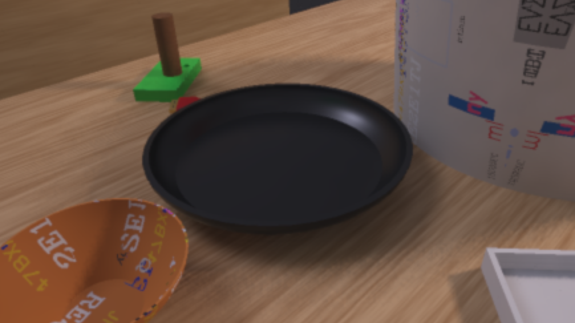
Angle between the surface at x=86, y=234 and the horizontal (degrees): 53 deg
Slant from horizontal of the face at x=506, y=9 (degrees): 86 deg
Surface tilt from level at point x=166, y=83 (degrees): 2 deg
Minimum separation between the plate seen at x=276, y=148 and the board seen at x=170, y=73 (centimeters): 5.8 cm
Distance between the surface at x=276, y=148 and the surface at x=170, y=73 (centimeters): 17.1 cm
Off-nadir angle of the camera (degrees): 56 deg
